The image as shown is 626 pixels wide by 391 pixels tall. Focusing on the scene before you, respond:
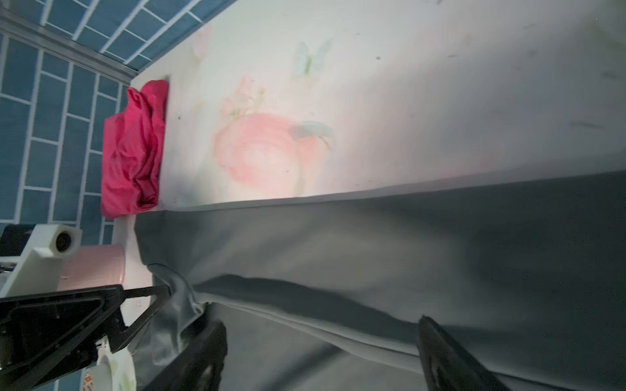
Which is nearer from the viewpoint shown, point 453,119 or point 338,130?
point 453,119

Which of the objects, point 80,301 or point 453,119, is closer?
point 453,119

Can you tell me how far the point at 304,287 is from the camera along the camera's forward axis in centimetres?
18.1

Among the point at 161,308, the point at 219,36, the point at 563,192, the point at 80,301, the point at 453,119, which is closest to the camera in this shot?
the point at 563,192

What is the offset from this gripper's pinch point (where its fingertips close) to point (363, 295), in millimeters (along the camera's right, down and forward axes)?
(33, 10, 62)

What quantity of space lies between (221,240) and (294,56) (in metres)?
0.20

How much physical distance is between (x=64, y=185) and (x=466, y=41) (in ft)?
2.35

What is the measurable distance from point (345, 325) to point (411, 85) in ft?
0.53

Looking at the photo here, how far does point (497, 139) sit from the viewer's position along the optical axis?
0.12 metres

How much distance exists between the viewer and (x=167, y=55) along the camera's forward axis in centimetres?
39.8

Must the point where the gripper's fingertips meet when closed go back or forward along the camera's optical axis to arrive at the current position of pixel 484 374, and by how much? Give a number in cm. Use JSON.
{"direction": "back", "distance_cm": 3.0}

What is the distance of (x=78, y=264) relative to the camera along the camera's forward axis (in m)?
0.38

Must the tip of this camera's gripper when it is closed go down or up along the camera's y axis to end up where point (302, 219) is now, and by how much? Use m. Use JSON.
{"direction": "up", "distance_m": 0.037}

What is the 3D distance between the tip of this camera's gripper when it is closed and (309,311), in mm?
78

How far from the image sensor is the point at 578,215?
0.10 m

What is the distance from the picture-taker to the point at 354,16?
18.3cm

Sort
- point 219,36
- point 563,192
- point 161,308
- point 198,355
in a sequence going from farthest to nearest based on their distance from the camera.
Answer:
1. point 219,36
2. point 161,308
3. point 563,192
4. point 198,355

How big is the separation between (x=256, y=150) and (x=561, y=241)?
237 millimetres

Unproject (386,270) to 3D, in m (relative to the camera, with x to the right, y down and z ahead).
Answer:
(0.047, 0.043, 0.149)

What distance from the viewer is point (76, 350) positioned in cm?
20.5

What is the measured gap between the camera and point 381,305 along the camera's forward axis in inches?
5.84

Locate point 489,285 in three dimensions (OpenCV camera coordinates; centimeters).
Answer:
(9.1, 4.1, 11.6)

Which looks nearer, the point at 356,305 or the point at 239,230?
the point at 356,305

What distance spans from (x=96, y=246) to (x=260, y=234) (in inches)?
16.29

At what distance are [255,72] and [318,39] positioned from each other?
8.7 cm

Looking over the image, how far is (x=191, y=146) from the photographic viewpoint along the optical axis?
0.32 meters

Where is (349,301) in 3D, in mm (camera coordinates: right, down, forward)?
(22, 67, 159)
